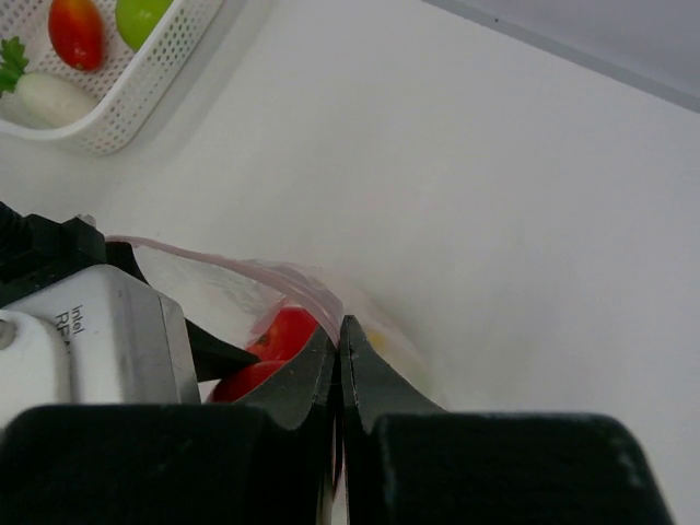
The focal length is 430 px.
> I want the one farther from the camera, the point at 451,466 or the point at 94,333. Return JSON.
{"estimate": "point at 94,333"}
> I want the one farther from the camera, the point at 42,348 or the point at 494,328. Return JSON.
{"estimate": "point at 494,328"}
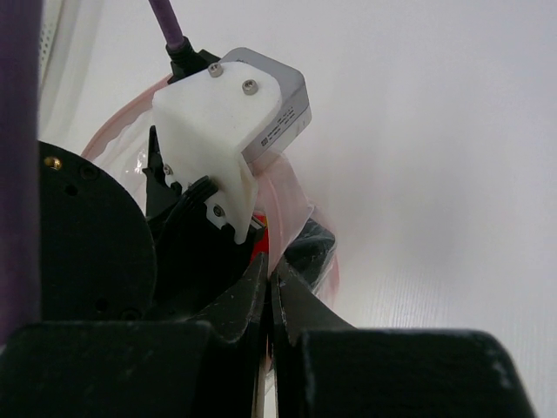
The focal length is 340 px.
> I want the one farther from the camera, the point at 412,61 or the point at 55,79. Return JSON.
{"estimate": "point at 55,79"}
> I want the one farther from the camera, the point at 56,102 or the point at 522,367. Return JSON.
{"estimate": "point at 56,102"}
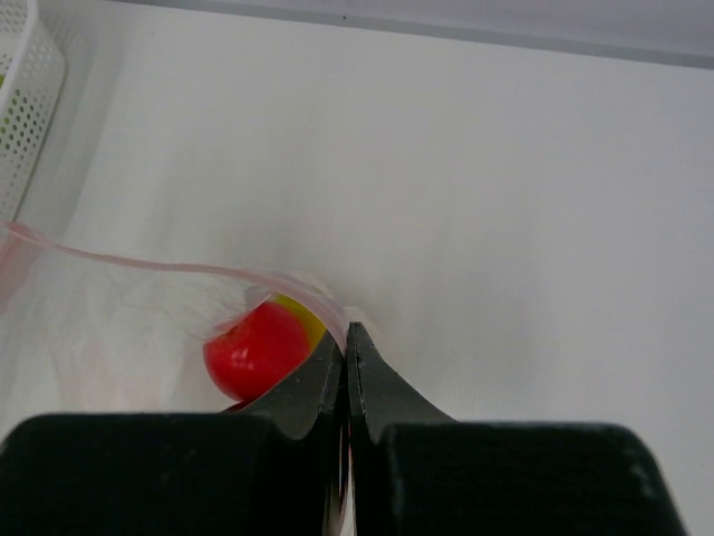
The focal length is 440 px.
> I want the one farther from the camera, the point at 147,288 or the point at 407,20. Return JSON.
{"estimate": "point at 407,20"}
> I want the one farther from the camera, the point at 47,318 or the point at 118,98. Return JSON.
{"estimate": "point at 118,98"}
